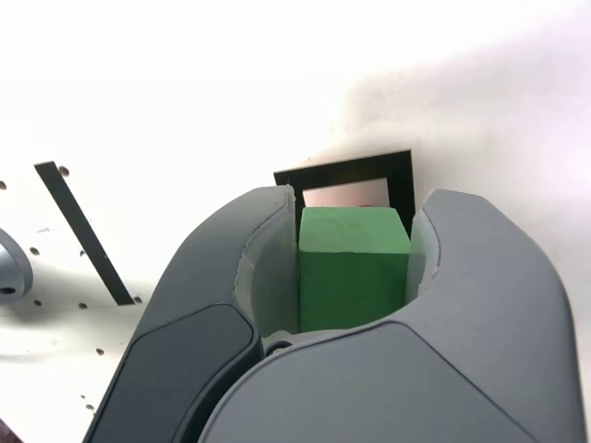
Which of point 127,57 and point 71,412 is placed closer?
point 127,57

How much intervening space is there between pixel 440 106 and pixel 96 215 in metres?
0.28

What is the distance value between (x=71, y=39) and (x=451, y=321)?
283 mm

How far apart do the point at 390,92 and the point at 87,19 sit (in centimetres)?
20.0

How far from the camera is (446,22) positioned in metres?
0.21

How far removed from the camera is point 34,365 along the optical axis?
1.392 feet

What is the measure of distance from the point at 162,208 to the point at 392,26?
212mm

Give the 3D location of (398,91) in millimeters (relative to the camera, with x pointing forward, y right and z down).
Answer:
(228, 67, -83)

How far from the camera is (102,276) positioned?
0.34 meters

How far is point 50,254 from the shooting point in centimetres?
33.3

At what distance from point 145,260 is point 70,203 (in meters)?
0.08

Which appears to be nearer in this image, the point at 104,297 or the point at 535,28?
the point at 535,28

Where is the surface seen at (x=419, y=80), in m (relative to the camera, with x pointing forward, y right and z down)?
(0.223, 0.079, -0.088)

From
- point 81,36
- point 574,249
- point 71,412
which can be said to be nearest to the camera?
point 81,36

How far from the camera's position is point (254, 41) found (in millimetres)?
224

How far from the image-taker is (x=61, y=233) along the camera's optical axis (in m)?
0.32

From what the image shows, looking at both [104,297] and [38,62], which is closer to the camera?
[38,62]

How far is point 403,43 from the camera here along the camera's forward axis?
214 mm

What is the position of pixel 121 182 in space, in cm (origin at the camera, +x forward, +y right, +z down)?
(28.6, -13.6, -3.2)

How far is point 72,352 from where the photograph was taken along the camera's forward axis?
0.40m

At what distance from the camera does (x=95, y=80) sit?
24.9 cm

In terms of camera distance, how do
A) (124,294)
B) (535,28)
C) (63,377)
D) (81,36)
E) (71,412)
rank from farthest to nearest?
(71,412) → (63,377) → (124,294) → (81,36) → (535,28)

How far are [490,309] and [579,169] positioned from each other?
0.779 feet
